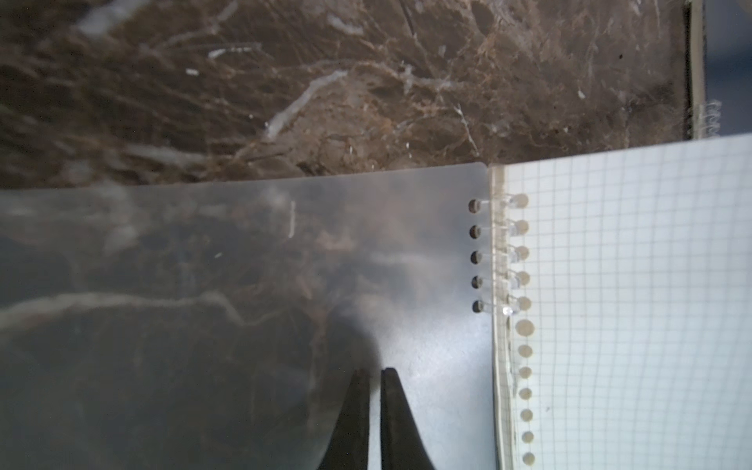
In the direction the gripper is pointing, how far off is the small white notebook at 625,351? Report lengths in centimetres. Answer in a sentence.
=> The small white notebook at 625,351 lies ahead of the gripper tips, along the gripper axis, by 1.0 cm.
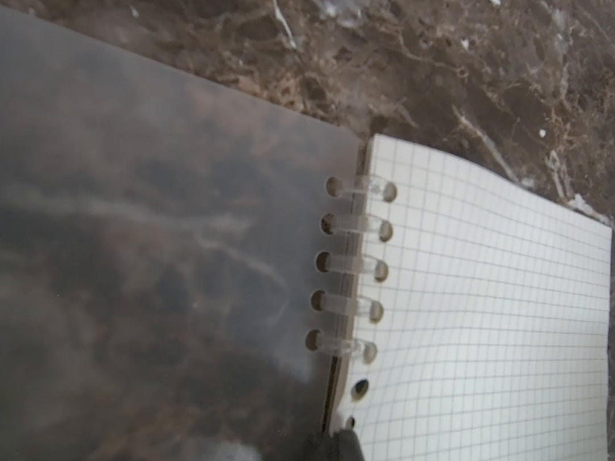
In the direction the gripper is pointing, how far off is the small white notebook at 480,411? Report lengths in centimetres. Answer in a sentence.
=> The small white notebook at 480,411 lies ahead of the gripper tips, along the gripper axis, by 2.7 cm.
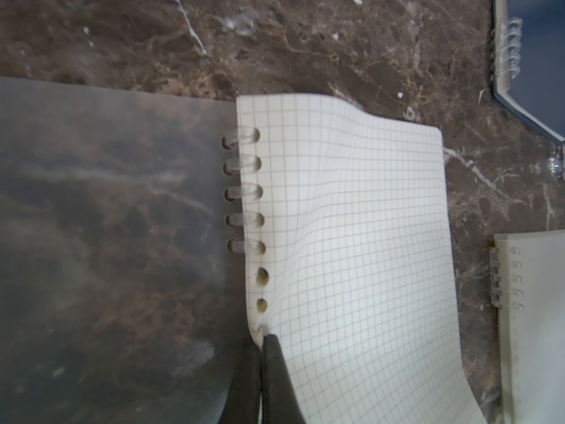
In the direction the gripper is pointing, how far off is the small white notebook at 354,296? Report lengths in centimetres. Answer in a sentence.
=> The small white notebook at 354,296 lies ahead of the gripper tips, along the gripper axis, by 2.6 cm.
